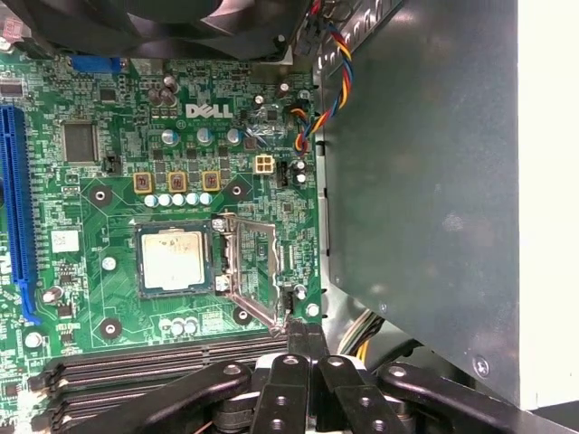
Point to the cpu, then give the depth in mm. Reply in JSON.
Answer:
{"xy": [172, 260], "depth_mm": 202}

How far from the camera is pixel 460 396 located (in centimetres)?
9.5

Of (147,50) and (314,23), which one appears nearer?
(314,23)

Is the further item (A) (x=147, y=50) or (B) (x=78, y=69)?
(B) (x=78, y=69)

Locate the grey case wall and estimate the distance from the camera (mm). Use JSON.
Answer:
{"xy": [425, 181], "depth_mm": 126}

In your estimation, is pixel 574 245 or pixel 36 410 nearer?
pixel 574 245

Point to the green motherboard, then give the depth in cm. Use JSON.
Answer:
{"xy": [109, 194], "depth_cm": 19.9}

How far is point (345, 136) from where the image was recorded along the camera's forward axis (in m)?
0.196

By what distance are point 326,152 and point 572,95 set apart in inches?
5.85

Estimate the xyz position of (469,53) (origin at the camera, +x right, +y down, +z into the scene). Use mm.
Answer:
(52, -49, 101)

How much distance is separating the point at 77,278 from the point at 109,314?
27 millimetres

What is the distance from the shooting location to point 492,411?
8.7cm

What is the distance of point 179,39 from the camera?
15.1 cm

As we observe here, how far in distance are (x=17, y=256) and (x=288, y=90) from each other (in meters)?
0.171

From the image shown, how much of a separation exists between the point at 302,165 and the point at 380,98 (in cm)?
6.7

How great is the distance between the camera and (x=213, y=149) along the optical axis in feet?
0.687

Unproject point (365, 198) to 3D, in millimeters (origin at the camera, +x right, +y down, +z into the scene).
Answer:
(38, -12, 176)

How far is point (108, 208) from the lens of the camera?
19.9 cm

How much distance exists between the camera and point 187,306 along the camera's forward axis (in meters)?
0.211

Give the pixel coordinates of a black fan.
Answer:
[181, 27]

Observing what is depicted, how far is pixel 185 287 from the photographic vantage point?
20.5 centimetres
